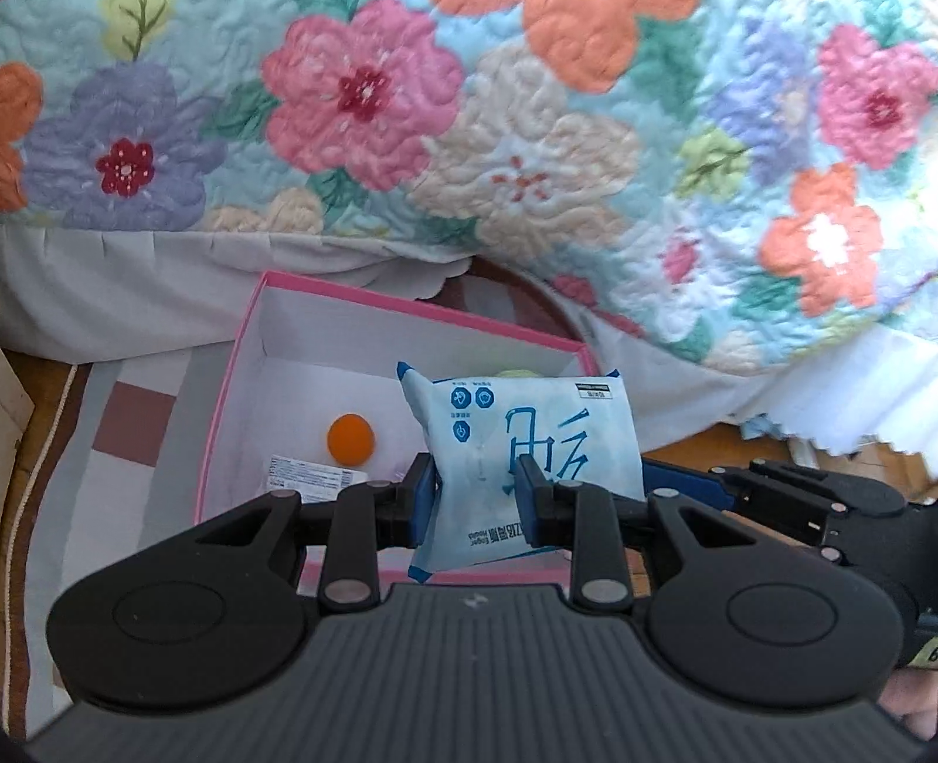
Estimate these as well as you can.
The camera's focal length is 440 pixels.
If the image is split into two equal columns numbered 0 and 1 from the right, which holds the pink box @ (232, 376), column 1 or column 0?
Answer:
column 1
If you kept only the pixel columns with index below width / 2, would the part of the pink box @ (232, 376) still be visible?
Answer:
yes
